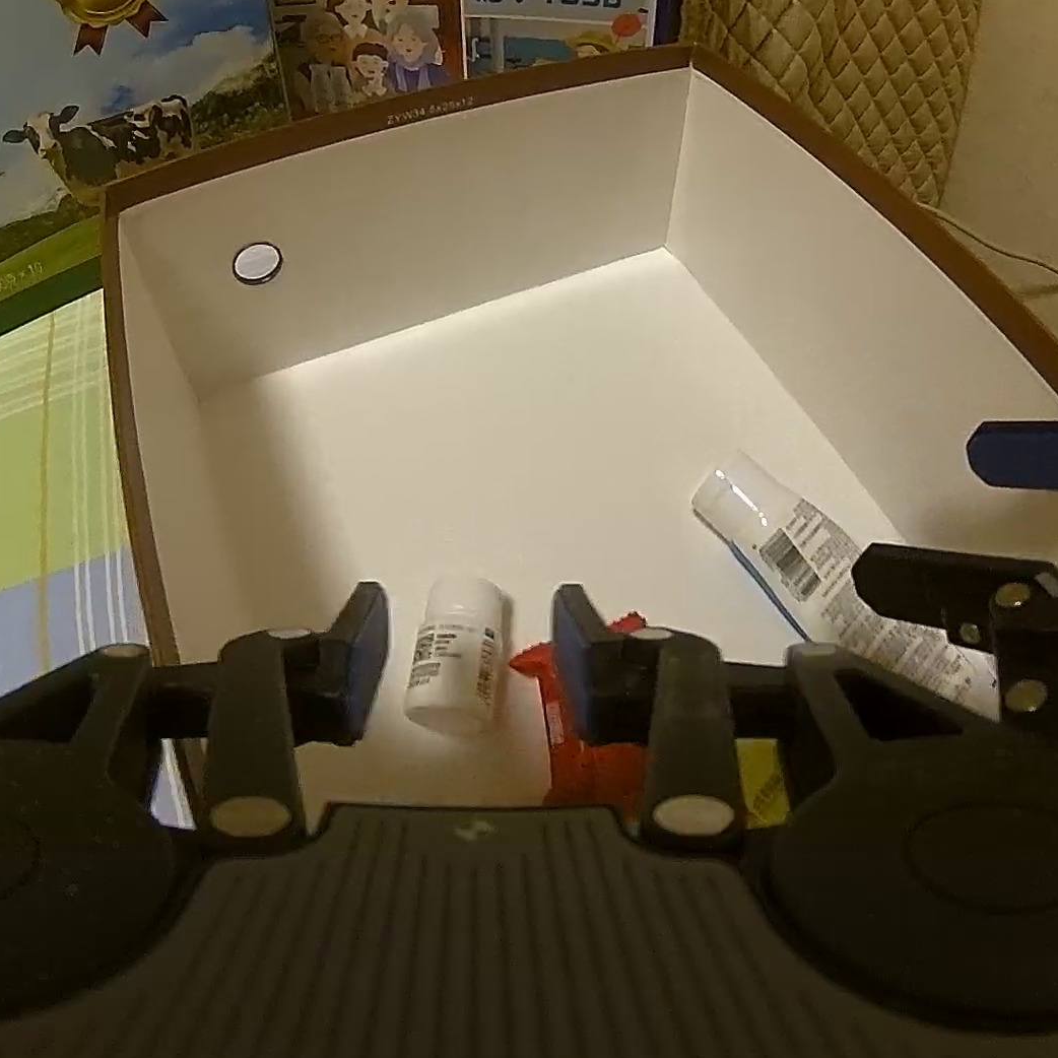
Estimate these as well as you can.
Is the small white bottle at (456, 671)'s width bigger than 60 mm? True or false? False
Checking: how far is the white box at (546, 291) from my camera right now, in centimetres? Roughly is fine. 35 cm.
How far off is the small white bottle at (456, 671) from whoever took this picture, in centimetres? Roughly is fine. Somewhere near 22 cm.
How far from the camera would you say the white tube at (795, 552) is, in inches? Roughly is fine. 10 in.
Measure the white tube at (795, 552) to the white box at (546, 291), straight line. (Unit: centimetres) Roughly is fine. Close to 17 cm.
